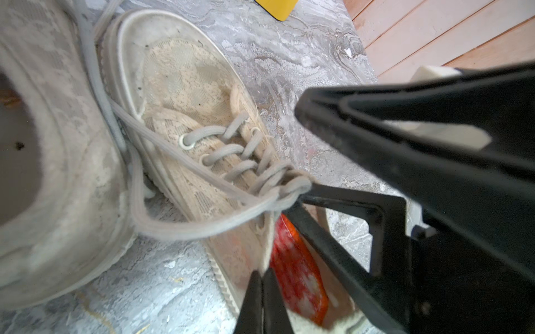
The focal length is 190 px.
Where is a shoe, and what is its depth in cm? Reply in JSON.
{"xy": [175, 85], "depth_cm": 13.2}
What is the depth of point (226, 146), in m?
0.120
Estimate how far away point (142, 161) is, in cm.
11.1
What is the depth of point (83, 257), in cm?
8.6
